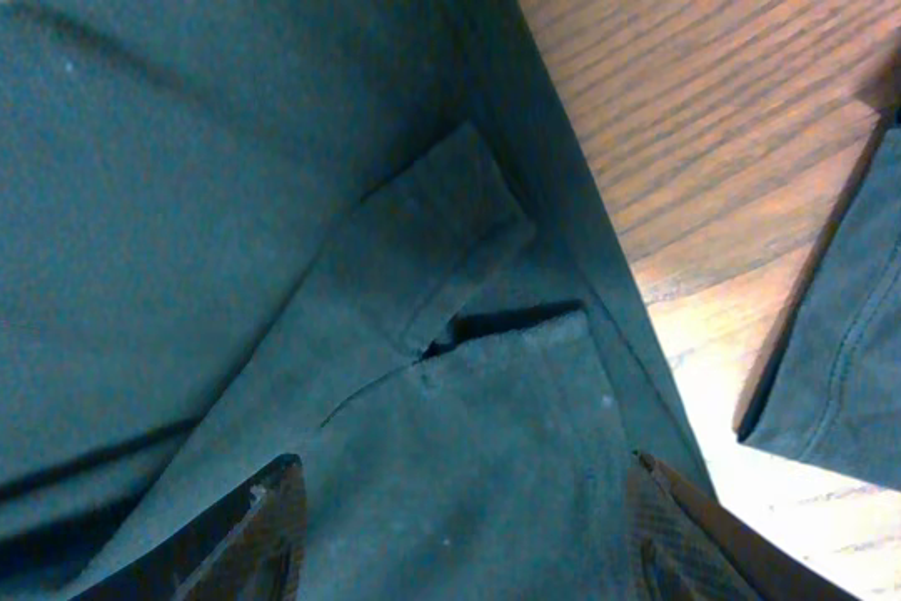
| the cloth near (891, 356) L/R | right |
| axial distance tip to the cloth near (891, 356) | 5.8 cm |
